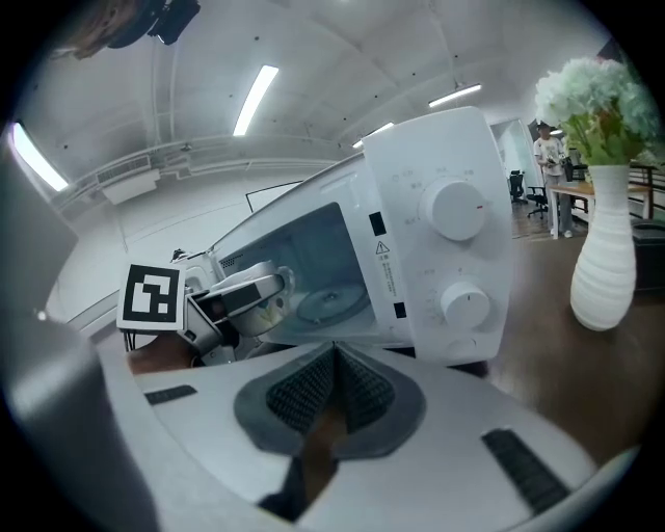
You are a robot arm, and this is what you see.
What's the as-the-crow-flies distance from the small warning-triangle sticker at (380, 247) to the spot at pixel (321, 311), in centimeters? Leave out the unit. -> 20.7
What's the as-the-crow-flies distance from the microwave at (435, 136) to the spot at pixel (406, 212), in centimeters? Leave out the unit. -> 5.9
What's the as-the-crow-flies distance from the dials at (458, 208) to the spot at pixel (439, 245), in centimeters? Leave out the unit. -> 3.2
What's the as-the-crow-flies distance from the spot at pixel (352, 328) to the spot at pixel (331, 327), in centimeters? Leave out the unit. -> 4.0
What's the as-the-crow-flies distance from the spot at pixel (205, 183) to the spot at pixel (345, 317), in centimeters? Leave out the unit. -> 394.7
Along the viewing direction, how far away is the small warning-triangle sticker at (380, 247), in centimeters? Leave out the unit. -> 15.8
